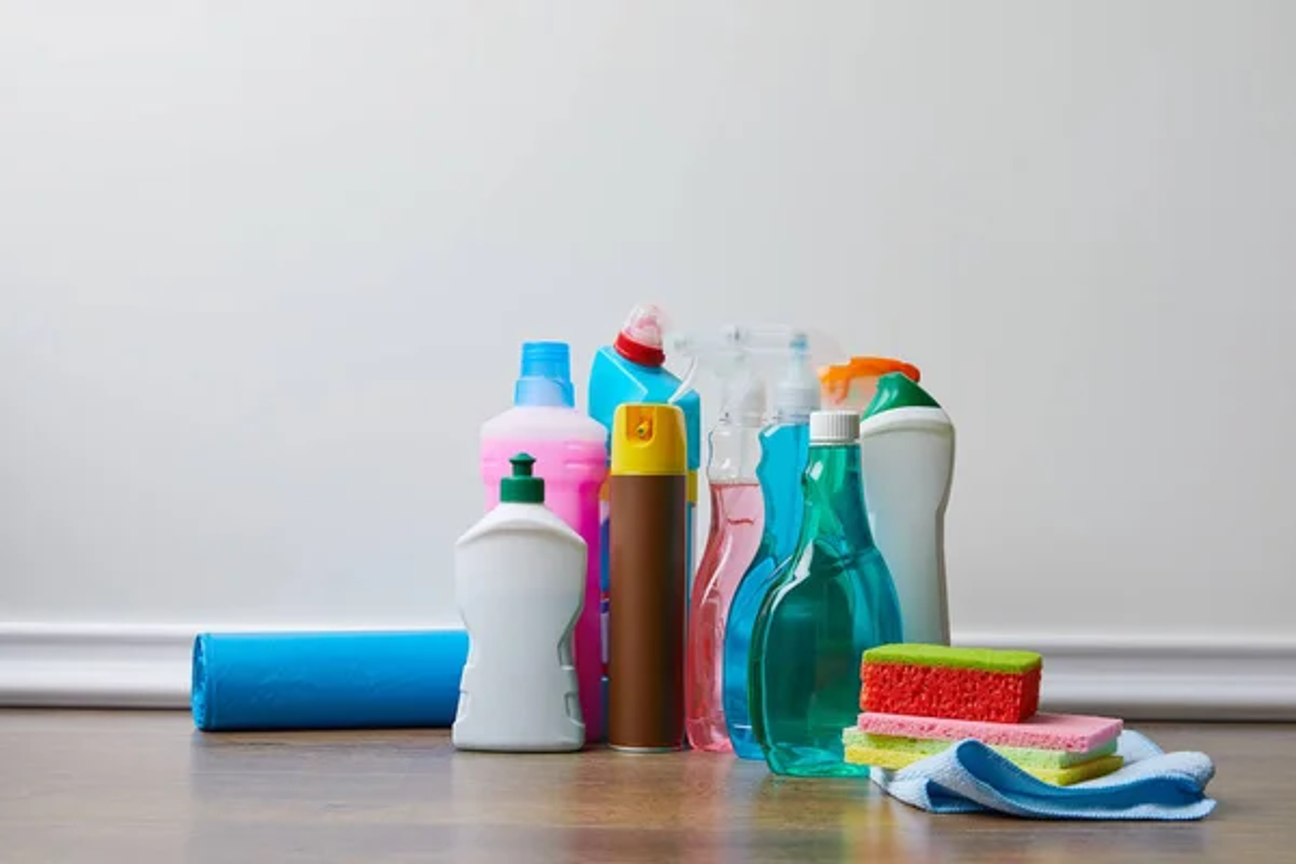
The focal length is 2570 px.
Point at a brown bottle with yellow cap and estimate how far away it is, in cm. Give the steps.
Position in the image: (646, 577)
Edges: (642, 750), (651, 405)
Apparent size = √((651 - 642)² + (750 - 405)²) = 345 px
Actual size ≈ 23.1 cm
Distance from the camera = focal length × actual size / apparent size = 2570 × 23.1 / 345 = 172.1 cm
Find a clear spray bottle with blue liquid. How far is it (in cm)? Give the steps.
Position in the image: (776, 528)
Edges: (733, 748), (802, 333)
Apparent size = √((802 - 733)² + (748 - 333)²) = 421 px
Actual size ≈ 27.8 cm
Distance from the camera = focal length × actual size / apparent size = 2570 × 27.8 / 421 = 169.7 cm
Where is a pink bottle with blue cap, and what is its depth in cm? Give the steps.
Position in the image: (564, 489)
Edges: (530, 342), (603, 735)
Apparent size = √((603 - 530)² + (735 - 342)²) = 400 px
Actual size ≈ 27.8 cm
Distance from the camera = focal length × actual size / apparent size = 2570 × 27.8 / 400 = 178.6 cm
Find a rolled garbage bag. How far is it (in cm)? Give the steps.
Position in the image: (327, 679)
Edges: (193, 683), (461, 675)
Apparent size = √((461 - 193)² + (683 - 675)²) = 268 px
Actual size ≈ 18.7 cm
Distance from the camera = focal length × actual size / apparent size = 2570 × 18.7 / 268 = 179.3 cm
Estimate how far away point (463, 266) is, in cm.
200.4
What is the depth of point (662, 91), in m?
1.999
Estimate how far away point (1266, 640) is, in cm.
196.5
